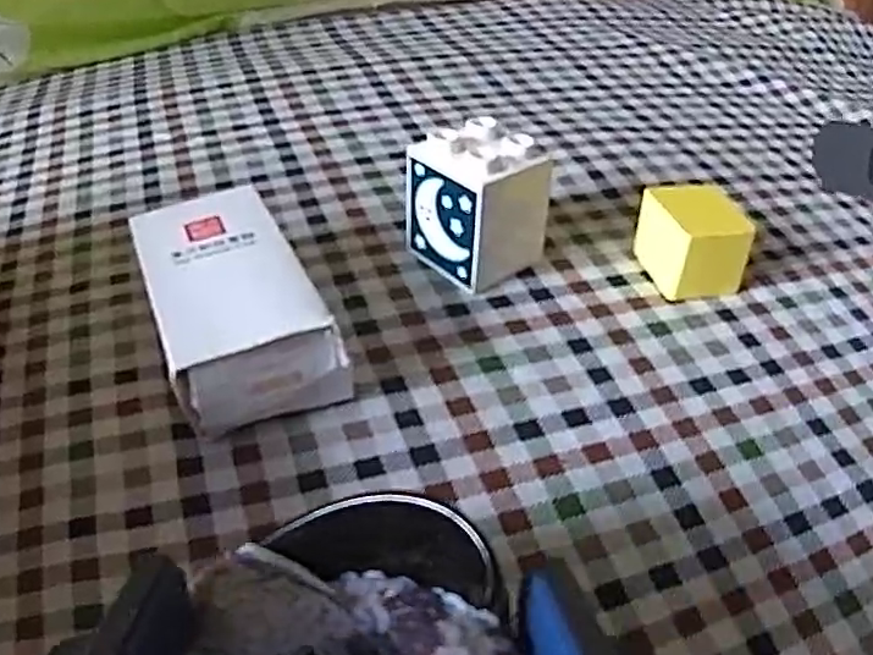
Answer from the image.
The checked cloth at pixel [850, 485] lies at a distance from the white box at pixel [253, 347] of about 6 inches.
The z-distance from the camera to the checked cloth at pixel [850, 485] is 6 inches.
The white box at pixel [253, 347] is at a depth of 7 inches.
